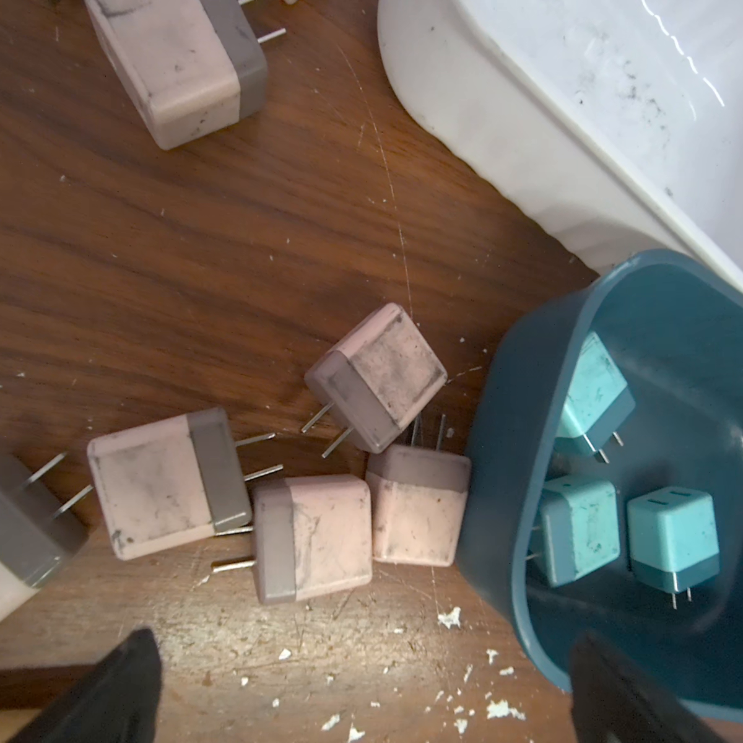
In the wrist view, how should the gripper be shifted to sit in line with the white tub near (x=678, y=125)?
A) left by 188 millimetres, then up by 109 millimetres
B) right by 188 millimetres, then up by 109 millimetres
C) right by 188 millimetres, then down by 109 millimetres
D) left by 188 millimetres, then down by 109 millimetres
B
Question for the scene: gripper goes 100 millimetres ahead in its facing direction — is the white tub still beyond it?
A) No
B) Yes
B
